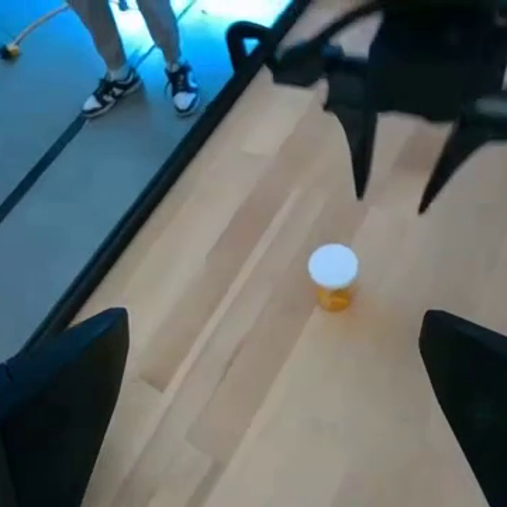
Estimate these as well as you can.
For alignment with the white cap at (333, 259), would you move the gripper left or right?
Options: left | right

right

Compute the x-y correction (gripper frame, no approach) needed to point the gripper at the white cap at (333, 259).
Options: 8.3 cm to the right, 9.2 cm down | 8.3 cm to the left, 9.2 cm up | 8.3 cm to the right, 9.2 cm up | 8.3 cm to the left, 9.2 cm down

8.3 cm to the right, 9.2 cm down

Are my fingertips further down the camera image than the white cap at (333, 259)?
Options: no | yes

yes

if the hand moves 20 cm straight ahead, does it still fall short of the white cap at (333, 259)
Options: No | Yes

Yes

